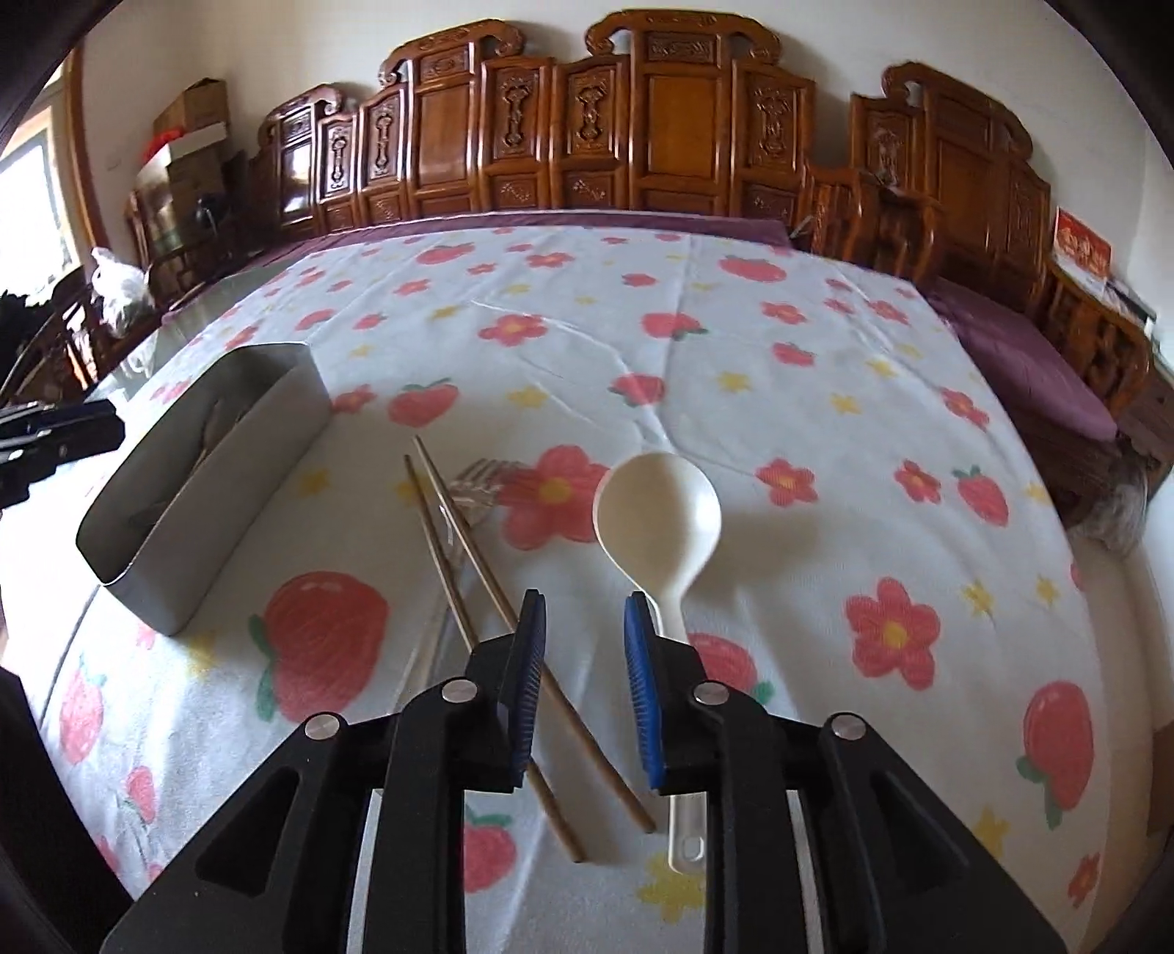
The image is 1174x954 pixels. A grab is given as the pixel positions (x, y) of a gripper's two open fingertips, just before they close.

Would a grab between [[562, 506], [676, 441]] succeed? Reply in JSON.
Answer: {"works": false, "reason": "slips"}

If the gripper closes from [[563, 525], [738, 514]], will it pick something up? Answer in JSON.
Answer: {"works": true}

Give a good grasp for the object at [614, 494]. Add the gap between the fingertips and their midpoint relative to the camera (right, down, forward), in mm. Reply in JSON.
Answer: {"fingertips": [[570, 520], [739, 544]], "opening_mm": 78, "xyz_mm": [32, 16, 201]}

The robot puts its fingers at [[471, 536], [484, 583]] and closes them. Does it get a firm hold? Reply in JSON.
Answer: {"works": false, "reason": "too_narrow"}

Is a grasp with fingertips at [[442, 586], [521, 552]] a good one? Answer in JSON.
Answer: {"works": true}

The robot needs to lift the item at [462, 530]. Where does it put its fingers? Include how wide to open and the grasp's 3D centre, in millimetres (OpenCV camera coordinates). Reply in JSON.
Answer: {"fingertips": [[451, 572], [503, 545]], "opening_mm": 27, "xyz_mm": [-48, 29, 200]}

